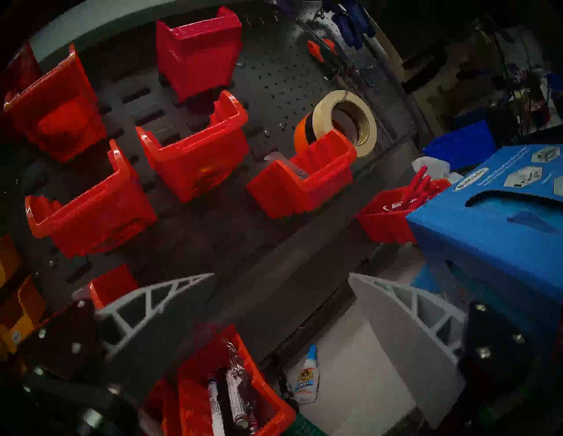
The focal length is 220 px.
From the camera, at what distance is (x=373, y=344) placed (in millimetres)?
325

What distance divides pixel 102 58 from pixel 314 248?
0.541m

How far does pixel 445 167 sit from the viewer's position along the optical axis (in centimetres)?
51.4

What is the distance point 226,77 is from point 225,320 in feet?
1.354

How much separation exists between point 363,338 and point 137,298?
380 millimetres

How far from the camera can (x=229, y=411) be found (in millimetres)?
198

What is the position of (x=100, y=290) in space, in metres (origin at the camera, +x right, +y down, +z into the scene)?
(-0.163, 0.065, 0.168)

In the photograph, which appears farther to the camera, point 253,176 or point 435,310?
point 253,176

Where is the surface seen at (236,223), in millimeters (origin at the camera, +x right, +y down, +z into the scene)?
(-75, 8, 362)

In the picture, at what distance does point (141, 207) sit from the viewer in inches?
7.86

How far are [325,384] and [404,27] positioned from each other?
712mm

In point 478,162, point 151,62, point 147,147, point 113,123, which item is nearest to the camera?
point 147,147

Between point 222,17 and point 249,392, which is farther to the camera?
point 222,17

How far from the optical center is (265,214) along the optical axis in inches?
15.15

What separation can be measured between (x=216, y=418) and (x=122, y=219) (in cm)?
23.6

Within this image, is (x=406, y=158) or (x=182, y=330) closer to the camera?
(x=182, y=330)

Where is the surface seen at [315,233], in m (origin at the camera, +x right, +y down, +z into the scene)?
(0.070, 0.028, 0.428)

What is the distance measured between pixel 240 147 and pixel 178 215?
167mm

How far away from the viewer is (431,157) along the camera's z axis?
0.522m

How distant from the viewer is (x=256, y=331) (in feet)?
1.078

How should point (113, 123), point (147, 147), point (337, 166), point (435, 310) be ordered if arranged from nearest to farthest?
point (435, 310), point (147, 147), point (337, 166), point (113, 123)

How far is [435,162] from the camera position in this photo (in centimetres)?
51.7

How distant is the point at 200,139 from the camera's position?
0.198 m
